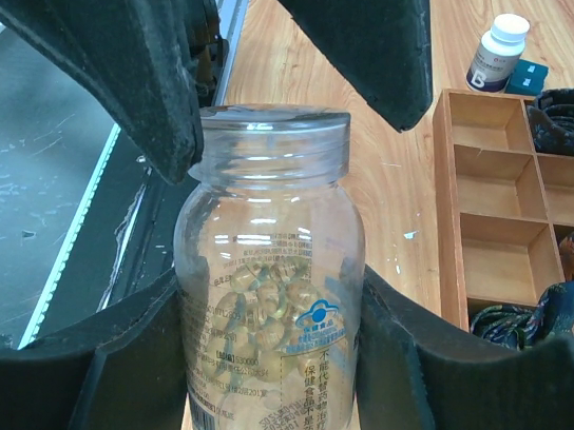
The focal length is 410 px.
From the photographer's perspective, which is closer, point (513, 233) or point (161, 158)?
point (161, 158)

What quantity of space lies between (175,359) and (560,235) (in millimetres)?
385

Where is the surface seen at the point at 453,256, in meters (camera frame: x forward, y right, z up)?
(0.357, 0.146, -0.037)

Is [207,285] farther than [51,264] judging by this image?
No

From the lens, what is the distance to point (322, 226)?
0.09 meters

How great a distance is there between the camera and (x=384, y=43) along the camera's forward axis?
120 mm

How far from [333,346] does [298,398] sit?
1.5 centimetres

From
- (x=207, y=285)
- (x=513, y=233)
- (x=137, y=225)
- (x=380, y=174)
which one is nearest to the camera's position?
(x=207, y=285)

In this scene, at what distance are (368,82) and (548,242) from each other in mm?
324

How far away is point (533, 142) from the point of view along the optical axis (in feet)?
1.38

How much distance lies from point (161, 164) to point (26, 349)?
0.04m

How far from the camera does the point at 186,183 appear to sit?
459mm

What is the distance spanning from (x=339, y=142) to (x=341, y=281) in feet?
0.11

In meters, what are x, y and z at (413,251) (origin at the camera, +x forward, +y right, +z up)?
(0.410, 0.126, -0.036)

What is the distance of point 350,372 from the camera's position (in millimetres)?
110

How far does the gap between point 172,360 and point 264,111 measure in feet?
0.23

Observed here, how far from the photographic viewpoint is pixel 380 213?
43.5 centimetres

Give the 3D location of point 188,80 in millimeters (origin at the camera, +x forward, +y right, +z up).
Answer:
(70, -17, 23)

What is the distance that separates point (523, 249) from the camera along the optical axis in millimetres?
403

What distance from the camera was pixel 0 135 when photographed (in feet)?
1.65

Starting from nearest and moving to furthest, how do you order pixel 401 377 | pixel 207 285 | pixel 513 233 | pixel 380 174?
1. pixel 401 377
2. pixel 207 285
3. pixel 513 233
4. pixel 380 174

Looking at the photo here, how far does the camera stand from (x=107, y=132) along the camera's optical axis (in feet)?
1.65
